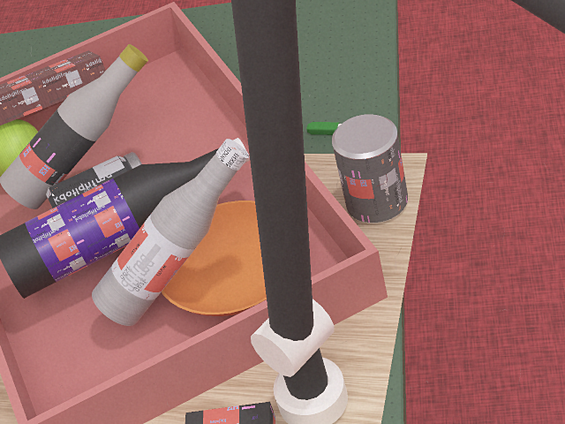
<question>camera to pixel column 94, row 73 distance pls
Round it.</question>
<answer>about 1.4 m</answer>
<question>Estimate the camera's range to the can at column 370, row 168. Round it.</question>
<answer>about 1.2 m</answer>
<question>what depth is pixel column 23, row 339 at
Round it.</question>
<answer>about 1.2 m</answer>
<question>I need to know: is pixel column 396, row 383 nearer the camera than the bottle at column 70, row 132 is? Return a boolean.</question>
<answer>true</answer>
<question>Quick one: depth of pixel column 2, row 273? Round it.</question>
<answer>about 1.3 m</answer>
